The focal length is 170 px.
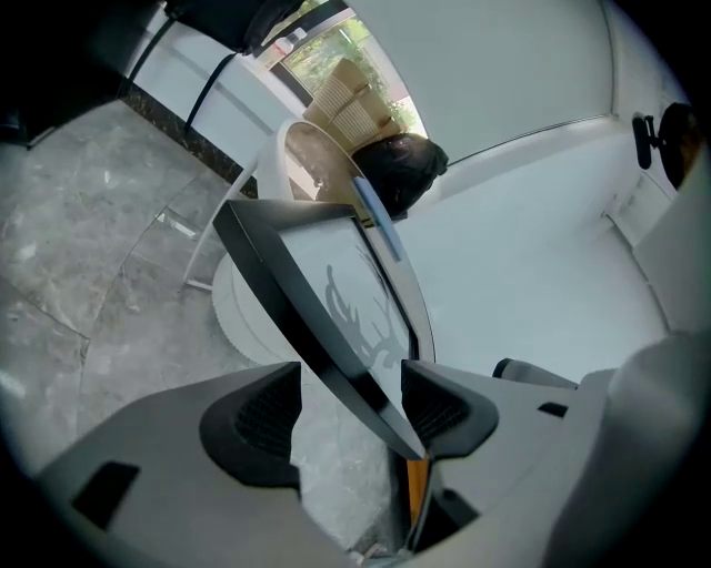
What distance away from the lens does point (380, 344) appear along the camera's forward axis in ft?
0.437

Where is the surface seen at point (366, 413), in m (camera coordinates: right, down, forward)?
(0.007, 0.087, 0.094)

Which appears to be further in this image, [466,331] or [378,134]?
[466,331]

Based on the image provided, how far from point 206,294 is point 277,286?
51.7 centimetres

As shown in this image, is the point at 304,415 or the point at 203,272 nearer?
the point at 203,272

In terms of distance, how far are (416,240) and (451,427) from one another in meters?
1.015

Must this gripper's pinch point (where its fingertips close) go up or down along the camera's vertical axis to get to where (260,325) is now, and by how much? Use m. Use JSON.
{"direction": "down", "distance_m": 0.036}

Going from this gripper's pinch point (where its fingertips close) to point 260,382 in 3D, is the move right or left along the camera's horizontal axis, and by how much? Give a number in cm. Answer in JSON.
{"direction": "left", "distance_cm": 5.6}

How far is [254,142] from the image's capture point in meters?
0.462

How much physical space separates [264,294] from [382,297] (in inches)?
4.60

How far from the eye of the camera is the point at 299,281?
0.086 m

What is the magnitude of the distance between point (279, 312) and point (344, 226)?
4.17 inches

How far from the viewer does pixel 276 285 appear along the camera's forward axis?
0.072 meters

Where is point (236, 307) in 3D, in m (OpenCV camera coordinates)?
(-0.244, 0.053, 0.302)

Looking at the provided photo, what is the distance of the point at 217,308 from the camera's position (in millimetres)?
348

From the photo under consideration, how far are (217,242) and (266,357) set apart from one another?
1.405 feet

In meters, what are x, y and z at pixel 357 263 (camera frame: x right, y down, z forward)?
(0.002, -0.017, 0.148)

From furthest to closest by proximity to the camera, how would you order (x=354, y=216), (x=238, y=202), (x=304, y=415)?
(x=304, y=415), (x=354, y=216), (x=238, y=202)

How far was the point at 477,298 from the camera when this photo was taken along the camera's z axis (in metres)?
0.954

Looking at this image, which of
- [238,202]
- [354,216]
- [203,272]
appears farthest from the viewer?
[203,272]

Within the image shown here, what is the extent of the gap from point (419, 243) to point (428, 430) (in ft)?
3.382

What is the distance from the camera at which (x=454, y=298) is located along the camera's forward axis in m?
1.048

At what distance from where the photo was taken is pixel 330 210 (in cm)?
13.9

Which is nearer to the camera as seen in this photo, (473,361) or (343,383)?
(343,383)

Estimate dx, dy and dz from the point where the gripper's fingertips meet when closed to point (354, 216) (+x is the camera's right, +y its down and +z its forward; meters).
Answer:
(-0.008, -0.128, 0.074)

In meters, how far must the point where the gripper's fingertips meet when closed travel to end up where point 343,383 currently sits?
0.027

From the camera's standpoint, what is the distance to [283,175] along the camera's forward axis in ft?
0.354
